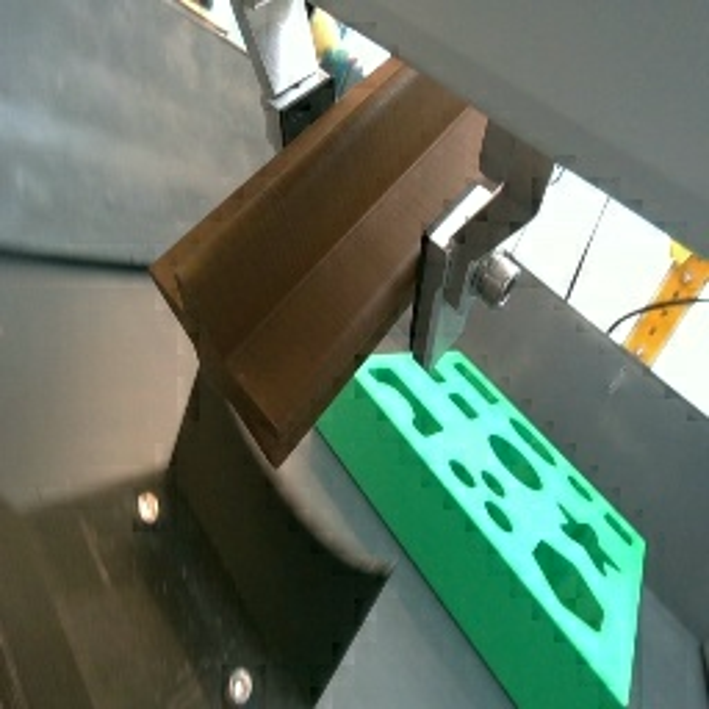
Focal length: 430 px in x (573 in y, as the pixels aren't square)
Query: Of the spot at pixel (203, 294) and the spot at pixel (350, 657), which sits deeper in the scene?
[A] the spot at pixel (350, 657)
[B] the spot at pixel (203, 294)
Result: A
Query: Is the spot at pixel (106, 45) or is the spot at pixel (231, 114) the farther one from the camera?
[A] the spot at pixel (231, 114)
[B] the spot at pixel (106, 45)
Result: A
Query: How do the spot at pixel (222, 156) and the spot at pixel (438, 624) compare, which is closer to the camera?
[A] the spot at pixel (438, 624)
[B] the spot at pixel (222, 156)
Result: A
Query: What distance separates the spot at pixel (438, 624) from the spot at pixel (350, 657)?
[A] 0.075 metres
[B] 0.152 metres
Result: A
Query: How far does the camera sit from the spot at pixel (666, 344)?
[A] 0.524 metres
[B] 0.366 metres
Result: A
